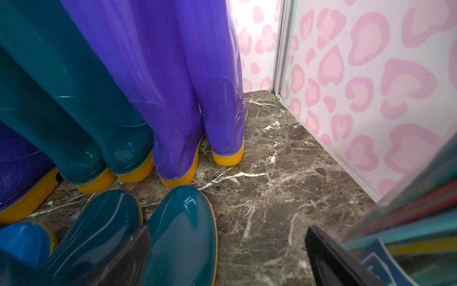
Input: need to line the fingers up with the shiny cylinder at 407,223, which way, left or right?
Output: From what I can see, right.
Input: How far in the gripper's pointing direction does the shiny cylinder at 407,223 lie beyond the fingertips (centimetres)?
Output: It's 1.1 centimetres.
